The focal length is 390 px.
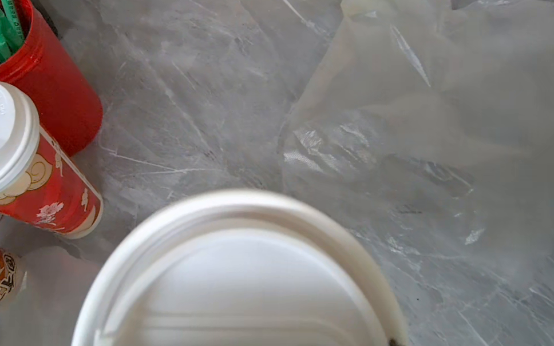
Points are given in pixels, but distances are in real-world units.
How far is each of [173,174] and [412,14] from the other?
0.304m

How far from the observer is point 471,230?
39.7cm

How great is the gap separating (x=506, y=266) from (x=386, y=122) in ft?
0.562

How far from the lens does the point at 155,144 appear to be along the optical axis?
44.1cm

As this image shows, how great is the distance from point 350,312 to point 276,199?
0.027 m

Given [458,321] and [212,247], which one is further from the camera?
[458,321]

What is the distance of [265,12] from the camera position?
1.699 ft

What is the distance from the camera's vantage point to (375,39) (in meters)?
0.412

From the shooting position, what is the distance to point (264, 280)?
0.275 ft

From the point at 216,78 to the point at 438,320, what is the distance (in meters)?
0.339

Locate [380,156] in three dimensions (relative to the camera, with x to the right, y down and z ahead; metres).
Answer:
(0.092, -0.015, 0.374)

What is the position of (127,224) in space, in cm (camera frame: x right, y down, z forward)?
(-16.5, 5.2, 40.5)

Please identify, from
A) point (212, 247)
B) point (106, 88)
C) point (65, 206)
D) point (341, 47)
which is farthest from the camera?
point (106, 88)

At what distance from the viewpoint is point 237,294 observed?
0.083m

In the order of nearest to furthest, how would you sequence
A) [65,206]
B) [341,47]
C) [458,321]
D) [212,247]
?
[212,247]
[65,206]
[458,321]
[341,47]

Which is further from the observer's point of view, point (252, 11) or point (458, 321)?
point (252, 11)

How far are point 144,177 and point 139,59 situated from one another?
0.526 ft

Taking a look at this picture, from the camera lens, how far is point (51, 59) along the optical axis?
1.117 ft

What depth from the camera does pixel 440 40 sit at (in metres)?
0.438

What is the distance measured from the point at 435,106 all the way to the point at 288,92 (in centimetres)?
15.9

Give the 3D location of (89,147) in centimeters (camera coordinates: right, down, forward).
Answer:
(-22.8, -2.9, 43.7)

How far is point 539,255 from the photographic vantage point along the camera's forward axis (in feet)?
1.337

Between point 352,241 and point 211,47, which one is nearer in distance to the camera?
point 352,241
